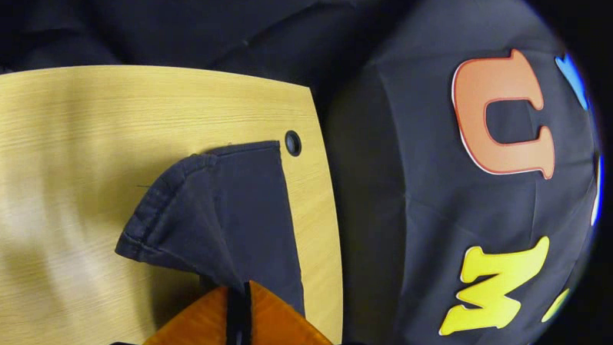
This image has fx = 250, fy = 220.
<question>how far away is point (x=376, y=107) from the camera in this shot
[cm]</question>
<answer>49.5cm</answer>
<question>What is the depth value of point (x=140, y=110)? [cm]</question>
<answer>20.9cm</answer>
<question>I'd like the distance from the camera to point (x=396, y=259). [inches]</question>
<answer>20.6in</answer>
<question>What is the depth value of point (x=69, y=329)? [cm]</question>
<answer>9.7cm</answer>
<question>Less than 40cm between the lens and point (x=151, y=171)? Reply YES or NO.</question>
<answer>YES</answer>
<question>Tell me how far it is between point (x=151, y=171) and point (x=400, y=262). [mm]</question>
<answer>547mm</answer>
